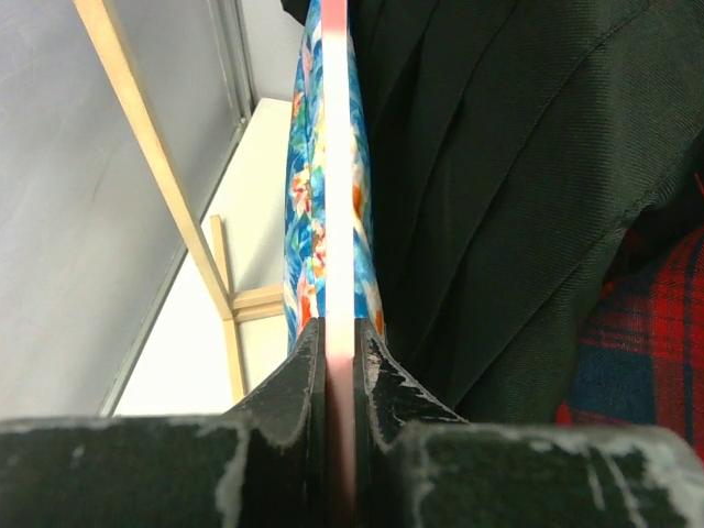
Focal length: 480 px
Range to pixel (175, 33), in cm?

52.4

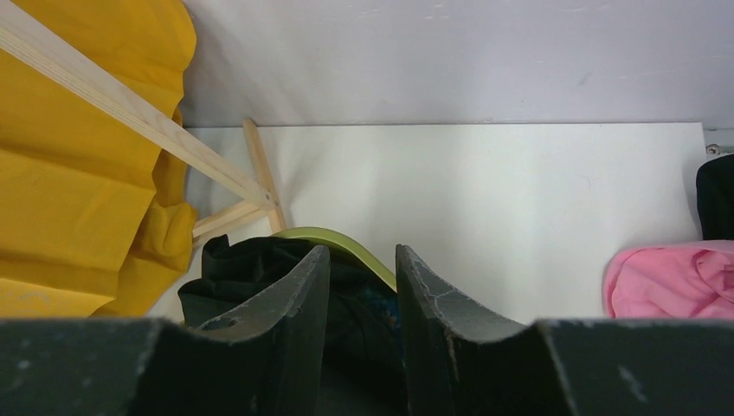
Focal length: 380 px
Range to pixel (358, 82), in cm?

42.0

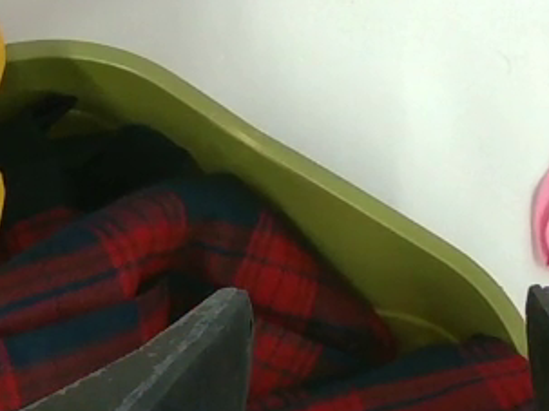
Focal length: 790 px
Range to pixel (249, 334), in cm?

14.9

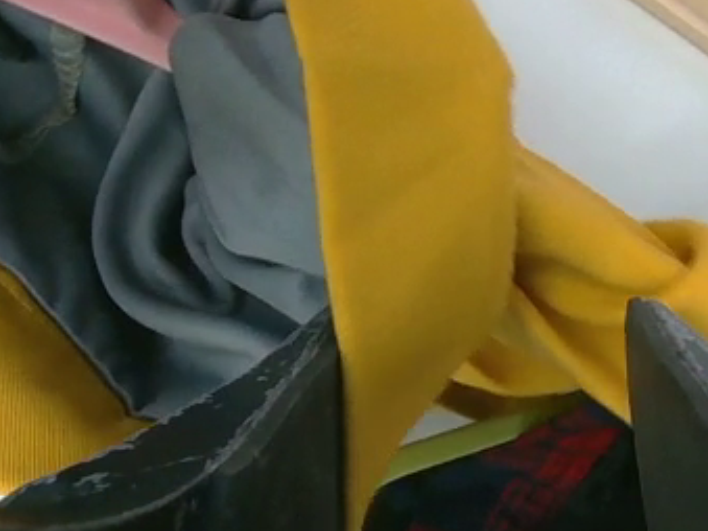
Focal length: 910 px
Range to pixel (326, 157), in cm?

12.8

